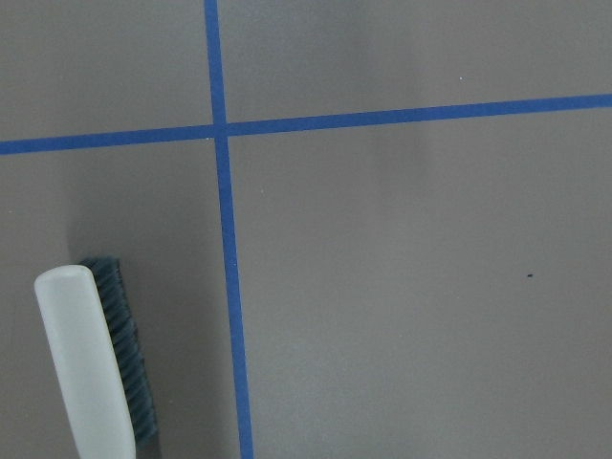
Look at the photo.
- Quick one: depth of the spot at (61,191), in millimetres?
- Estimated at 337 mm.
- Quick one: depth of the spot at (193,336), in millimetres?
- Estimated at 343 mm.
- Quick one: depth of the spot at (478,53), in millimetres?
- Estimated at 342 mm.
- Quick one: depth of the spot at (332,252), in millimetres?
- Estimated at 344 mm.
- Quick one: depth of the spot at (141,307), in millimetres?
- Estimated at 341 mm.
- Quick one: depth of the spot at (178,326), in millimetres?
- Estimated at 342 mm.
